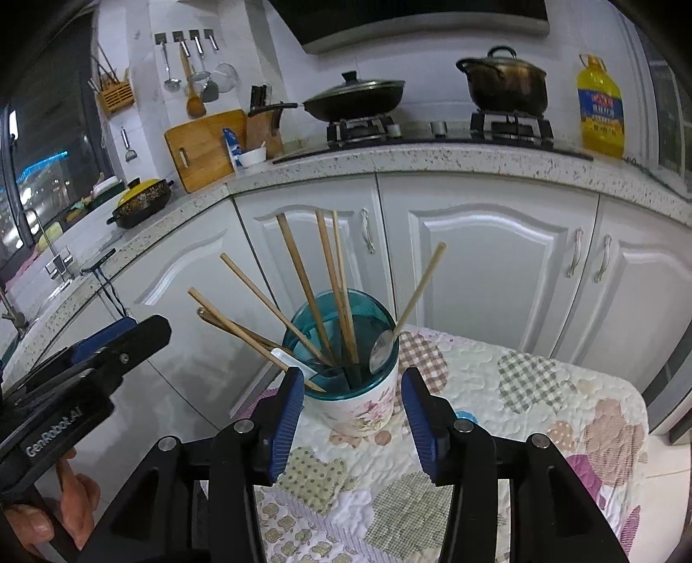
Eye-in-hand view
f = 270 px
(1) What depth does the camera see the surface at (309, 377) at?
Solution: Close to 26.3 centimeters.
(2) Which one is deeper in the image, the surface at (393, 382) or the surface at (170, 251)?
Solution: I think the surface at (170, 251).
(3) Work out whether the surface at (530, 415) or the surface at (520, 159) is the more distant one.
Solution: My answer is the surface at (520, 159).
(4) What's the z-distance of the surface at (138, 202) from the camera?
Solution: 63.5 centimeters from the camera.
